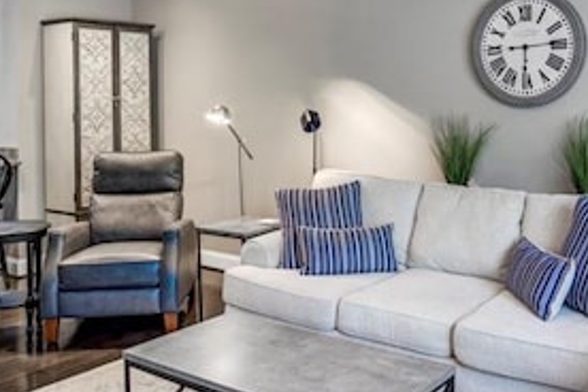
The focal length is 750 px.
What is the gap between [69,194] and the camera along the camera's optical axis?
608cm

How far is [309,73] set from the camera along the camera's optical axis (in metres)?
5.43

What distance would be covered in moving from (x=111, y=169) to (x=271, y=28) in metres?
1.58

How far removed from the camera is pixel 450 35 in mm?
4575

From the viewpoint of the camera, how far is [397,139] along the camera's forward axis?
4.91 meters

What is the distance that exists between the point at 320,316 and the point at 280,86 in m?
2.56

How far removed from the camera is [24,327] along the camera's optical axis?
15.6ft

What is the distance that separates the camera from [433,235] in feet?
12.8

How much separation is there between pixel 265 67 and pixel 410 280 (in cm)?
261

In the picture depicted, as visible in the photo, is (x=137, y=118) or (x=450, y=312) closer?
(x=450, y=312)

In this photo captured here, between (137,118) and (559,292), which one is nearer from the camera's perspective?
(559,292)

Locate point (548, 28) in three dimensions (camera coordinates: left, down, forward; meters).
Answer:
(-1.41, -0.92, 4.10)

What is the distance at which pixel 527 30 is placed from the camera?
4.20 meters

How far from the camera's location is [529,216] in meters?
3.61

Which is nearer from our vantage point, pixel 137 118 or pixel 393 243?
pixel 393 243

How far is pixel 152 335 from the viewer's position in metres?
4.59

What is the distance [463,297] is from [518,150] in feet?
4.28

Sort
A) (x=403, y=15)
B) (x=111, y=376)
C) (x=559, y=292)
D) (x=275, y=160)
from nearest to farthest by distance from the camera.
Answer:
(x=559, y=292), (x=111, y=376), (x=403, y=15), (x=275, y=160)

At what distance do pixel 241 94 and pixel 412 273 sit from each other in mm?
2613

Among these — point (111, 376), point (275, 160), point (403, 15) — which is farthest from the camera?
point (275, 160)

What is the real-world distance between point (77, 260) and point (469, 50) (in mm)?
2596

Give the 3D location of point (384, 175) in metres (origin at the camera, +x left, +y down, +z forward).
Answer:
(-0.61, -0.13, 4.99)

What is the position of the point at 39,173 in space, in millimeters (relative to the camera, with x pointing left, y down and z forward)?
(2008, -155, 6285)
